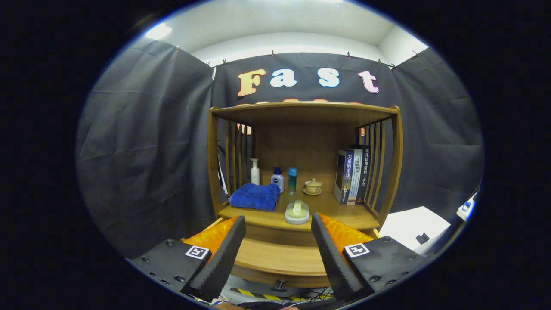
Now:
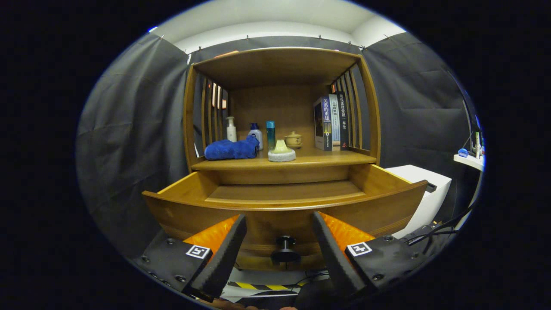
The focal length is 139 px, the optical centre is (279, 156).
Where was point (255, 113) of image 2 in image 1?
[278, 155]
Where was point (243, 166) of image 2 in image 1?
[262, 225]
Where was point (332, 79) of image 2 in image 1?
[361, 124]
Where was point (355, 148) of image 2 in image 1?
[368, 205]
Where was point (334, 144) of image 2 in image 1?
[349, 200]
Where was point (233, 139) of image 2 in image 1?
[256, 182]
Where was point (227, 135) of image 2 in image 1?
[251, 176]
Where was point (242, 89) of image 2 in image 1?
[268, 125]
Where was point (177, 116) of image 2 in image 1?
[203, 136]
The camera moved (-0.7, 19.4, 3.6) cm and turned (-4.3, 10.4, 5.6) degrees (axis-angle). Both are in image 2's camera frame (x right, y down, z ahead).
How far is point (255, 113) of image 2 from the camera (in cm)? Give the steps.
Match in image 1: (278, 155)
Lens distortion: too large to triangulate
Depth by eye ≈ 67.3 cm
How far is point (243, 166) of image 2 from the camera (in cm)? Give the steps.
Match in image 1: (262, 225)
Lens distortion: too large to triangulate
Depth by eye ≈ 34.7 cm
